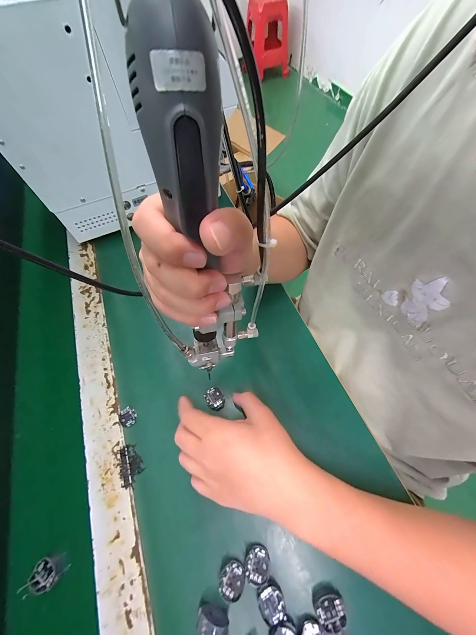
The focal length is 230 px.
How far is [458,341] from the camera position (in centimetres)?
20.5

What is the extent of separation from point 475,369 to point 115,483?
0.389m

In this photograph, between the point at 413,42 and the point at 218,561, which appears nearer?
the point at 413,42

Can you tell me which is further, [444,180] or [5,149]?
[5,149]

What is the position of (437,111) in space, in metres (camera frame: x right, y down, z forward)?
(0.151, -0.156, 0.177)

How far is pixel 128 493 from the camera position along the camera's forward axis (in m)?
0.275

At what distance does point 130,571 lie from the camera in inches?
9.62

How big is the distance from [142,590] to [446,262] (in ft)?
1.385

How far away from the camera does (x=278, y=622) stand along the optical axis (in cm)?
21.9

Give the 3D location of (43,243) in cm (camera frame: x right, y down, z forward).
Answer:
(-60.4, -23.0, 72.4)

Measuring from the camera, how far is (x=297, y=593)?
23.2cm

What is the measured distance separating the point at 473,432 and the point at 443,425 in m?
0.026

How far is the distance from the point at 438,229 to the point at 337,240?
107 mm

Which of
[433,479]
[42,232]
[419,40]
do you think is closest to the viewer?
[419,40]

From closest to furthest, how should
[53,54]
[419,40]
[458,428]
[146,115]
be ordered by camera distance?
[146,115] < [419,40] < [458,428] < [53,54]

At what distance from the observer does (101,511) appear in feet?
0.874

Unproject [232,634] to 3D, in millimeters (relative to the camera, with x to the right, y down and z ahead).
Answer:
(-5, 307, 226)

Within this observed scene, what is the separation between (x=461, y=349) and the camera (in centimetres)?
20.4

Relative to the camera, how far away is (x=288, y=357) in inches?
14.49

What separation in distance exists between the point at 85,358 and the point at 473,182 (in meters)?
0.465

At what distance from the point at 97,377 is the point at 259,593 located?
0.310 m

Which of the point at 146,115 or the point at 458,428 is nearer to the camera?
the point at 146,115

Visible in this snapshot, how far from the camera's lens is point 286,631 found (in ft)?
0.715
